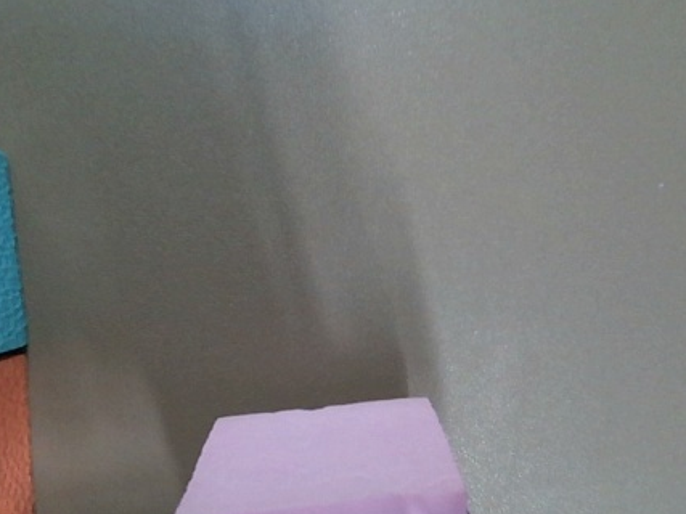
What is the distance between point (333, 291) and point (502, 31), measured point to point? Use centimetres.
It's about 9.9 centimetres.
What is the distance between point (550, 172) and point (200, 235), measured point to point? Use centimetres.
It's about 11.4 centimetres.
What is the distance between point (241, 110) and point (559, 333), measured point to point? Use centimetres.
It's about 12.4 centimetres.
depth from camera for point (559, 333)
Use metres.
It's about 0.200 metres away.
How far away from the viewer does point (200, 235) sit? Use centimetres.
19.8 centimetres.
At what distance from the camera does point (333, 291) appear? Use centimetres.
Point (333, 291) sits about 19.9 centimetres away.
